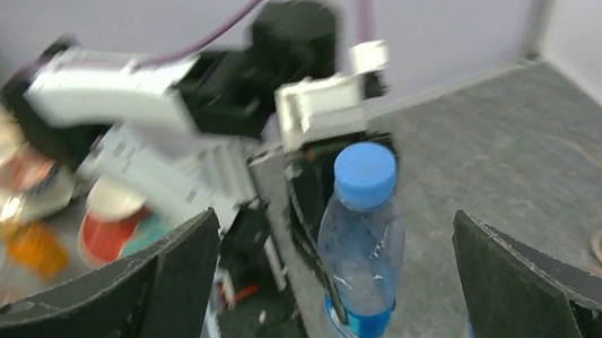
If this photo were rotated 180 degrees, which would then sit nearer the bottom edge, the blue-labelled bottle seen at (361, 237) or the blue cap seen at (364, 170)?
(A) the blue-labelled bottle (B) the blue cap
B

In a top-to-bottom list of what's in the photo, would the blue cap seen at (364, 170) be placed after the blue-labelled bottle seen at (361, 237)?
(A) yes (B) no
B

